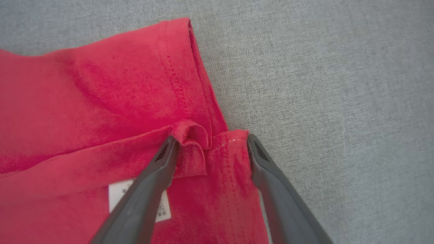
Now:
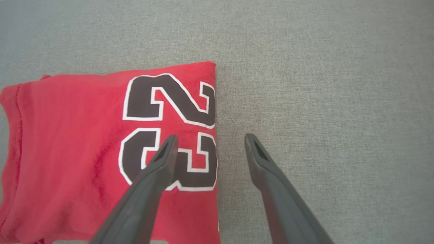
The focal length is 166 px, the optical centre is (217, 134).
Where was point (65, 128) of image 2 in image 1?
out of view
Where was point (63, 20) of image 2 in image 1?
out of view
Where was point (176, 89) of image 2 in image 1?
moved
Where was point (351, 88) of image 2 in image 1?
[258, 31]
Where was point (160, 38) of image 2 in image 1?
out of view
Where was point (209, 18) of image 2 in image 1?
out of view
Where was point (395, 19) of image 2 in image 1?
out of view
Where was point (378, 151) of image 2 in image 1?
[301, 118]
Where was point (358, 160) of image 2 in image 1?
[275, 135]
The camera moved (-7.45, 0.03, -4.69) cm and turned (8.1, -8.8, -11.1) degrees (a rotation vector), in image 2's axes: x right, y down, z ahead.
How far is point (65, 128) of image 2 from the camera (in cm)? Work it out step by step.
Match in image 1: out of view, so can't triangulate
Estimated depth ≈ 14.3 cm
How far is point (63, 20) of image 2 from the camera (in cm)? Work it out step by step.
Match in image 1: out of view, so can't triangulate
Estimated depth ≈ 23.5 cm
